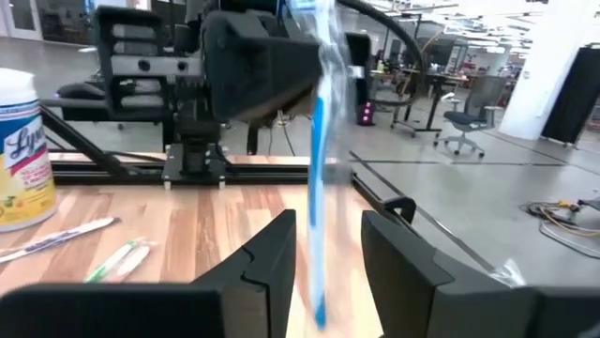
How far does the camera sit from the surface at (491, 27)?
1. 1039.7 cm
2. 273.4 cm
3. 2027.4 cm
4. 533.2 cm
4
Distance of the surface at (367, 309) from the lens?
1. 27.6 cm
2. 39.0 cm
2
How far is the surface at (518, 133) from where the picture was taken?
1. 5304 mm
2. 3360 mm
1
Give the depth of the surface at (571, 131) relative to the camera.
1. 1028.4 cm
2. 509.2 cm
2
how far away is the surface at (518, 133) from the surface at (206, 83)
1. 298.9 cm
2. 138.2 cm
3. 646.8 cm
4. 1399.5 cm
3
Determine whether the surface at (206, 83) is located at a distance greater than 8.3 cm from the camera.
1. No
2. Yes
2
